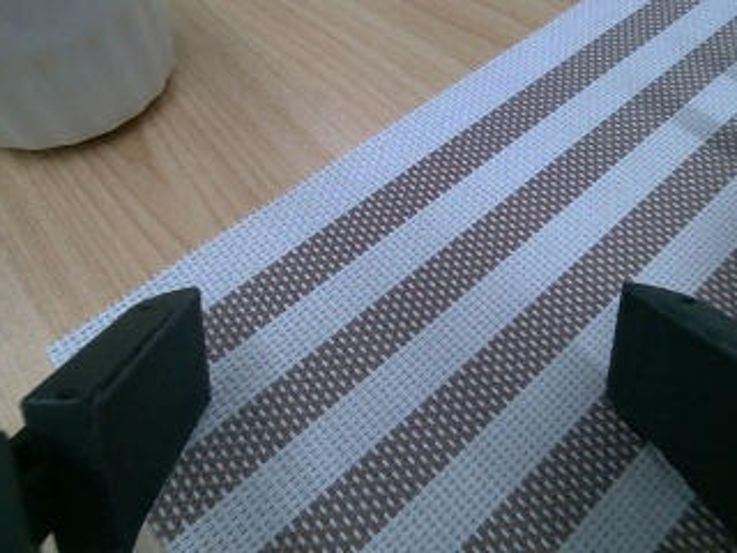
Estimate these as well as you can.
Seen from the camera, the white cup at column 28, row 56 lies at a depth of 105 mm.
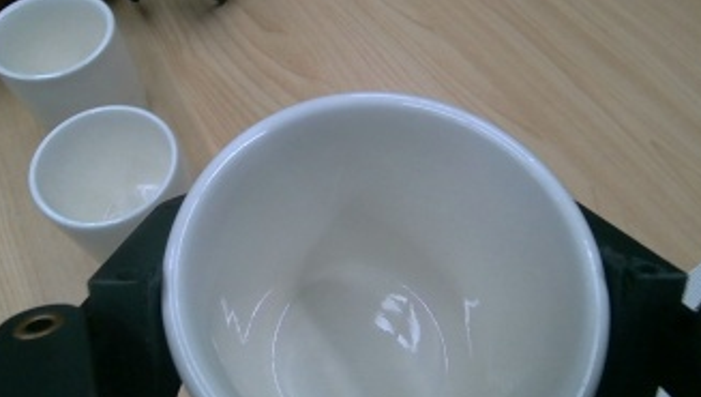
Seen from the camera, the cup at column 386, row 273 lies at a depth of 108 mm.
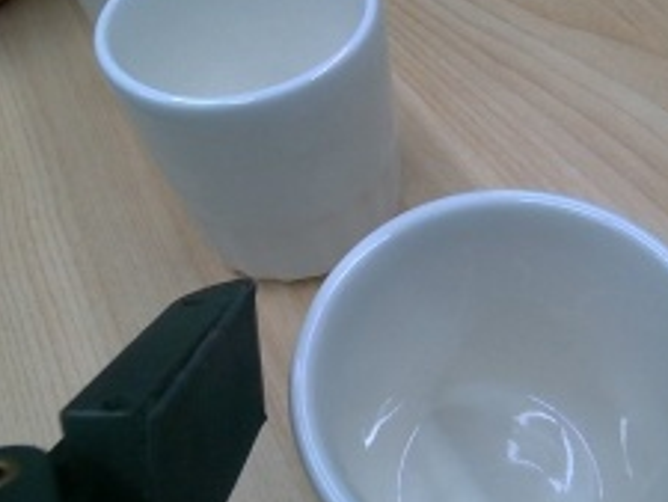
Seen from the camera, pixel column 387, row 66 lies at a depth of 152 mm.
